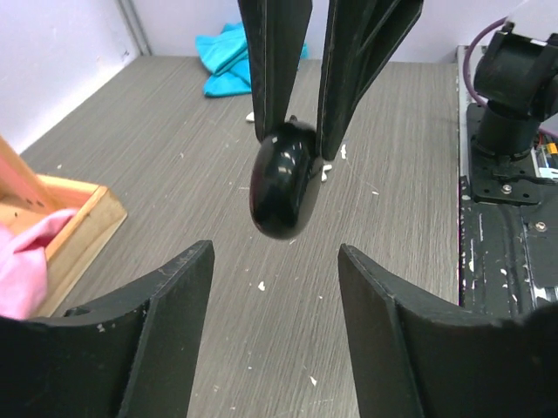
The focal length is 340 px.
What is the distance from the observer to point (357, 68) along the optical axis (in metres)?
0.128

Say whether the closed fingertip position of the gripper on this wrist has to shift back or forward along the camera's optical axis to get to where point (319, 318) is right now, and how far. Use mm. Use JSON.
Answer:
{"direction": "forward", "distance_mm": 179}

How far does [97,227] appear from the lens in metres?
0.408

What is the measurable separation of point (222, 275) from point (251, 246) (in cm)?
4.8

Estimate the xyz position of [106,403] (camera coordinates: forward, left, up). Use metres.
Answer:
(0.064, 0.033, -0.036)

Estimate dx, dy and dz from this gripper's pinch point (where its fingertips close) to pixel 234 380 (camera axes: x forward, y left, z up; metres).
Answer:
(0.150, 0.038, -0.133)

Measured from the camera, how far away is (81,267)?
0.396m

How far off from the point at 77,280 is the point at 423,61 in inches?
28.15

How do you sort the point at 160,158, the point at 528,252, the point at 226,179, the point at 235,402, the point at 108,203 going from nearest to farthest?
the point at 235,402 → the point at 528,252 → the point at 108,203 → the point at 226,179 → the point at 160,158

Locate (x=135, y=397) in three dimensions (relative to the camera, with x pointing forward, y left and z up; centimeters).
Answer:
(7.3, 3.1, -4.0)

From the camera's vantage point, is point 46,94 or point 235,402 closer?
point 235,402

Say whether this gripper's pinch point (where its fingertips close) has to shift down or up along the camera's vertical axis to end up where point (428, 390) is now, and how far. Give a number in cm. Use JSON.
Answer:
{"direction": "down", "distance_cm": 1.8}

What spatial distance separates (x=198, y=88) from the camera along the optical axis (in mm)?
671

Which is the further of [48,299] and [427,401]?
[48,299]

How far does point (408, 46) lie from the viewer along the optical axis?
674mm

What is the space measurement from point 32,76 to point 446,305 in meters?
0.777

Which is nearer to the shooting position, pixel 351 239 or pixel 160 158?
pixel 351 239

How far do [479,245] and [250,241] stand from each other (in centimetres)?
25.0

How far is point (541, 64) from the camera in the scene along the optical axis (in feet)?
1.072

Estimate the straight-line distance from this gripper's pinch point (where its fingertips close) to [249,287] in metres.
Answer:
0.223

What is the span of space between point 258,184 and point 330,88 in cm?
4.2

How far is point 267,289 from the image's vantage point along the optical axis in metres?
0.357

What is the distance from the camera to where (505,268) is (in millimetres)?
338

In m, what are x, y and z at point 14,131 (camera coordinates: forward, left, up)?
(0.602, 0.471, 0.143)

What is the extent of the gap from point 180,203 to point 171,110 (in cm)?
25.2

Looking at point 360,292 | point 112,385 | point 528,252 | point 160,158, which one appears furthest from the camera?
point 160,158

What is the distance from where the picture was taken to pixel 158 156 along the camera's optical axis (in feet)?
1.760
